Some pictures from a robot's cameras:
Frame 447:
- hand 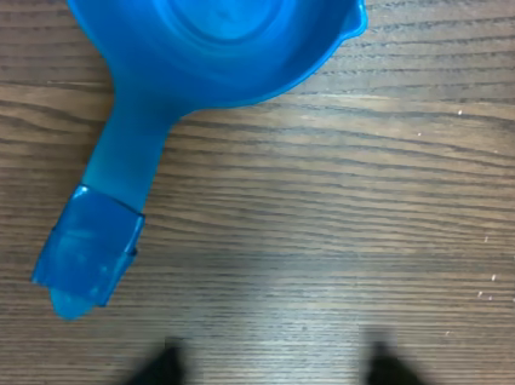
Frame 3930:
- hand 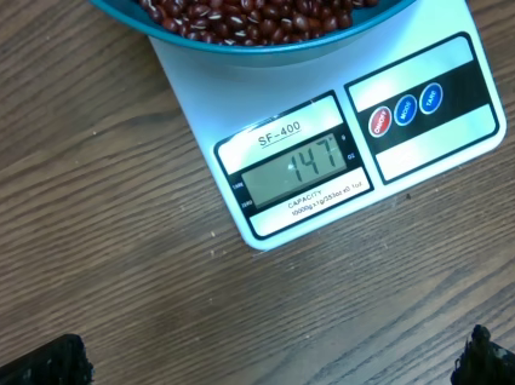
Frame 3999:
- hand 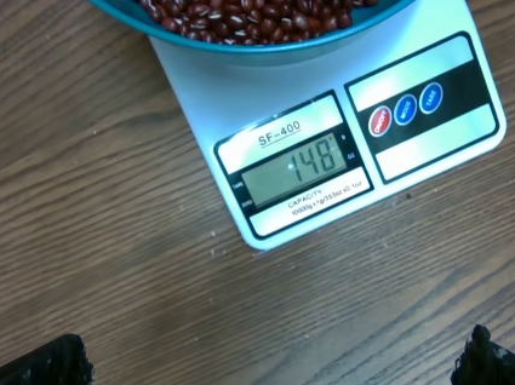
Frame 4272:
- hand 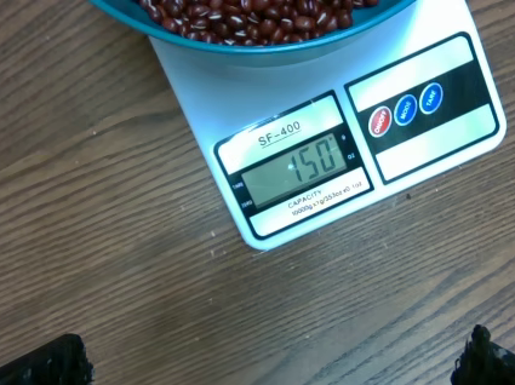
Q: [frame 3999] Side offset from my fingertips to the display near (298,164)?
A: right by 0.009m
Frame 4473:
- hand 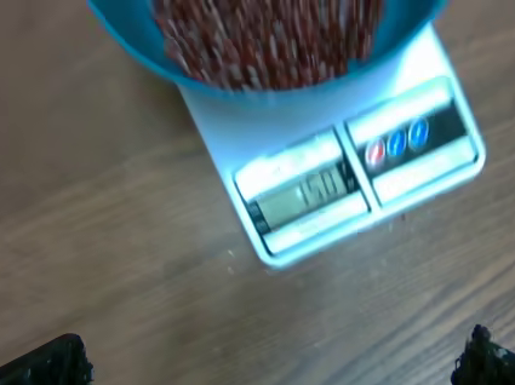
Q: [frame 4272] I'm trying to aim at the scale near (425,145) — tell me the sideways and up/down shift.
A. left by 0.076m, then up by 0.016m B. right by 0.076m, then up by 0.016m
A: B
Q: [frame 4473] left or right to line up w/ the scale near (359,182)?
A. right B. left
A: A
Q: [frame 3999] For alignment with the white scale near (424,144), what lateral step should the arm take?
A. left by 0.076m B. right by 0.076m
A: B
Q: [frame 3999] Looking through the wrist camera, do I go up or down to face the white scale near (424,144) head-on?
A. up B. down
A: A
